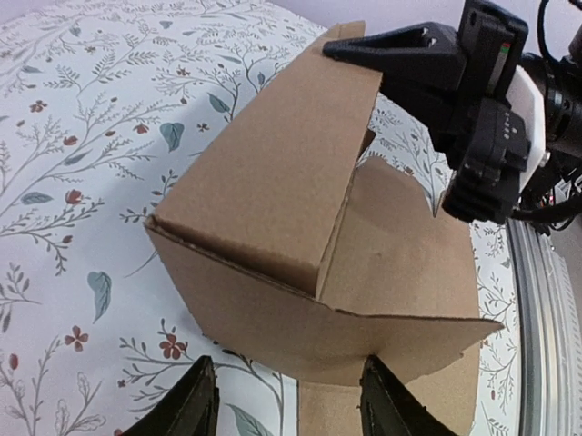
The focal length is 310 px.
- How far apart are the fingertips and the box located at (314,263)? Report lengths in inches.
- Approx. 1.8 inches.
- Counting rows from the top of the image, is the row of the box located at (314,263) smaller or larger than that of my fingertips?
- Smaller.
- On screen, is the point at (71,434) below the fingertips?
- Yes.
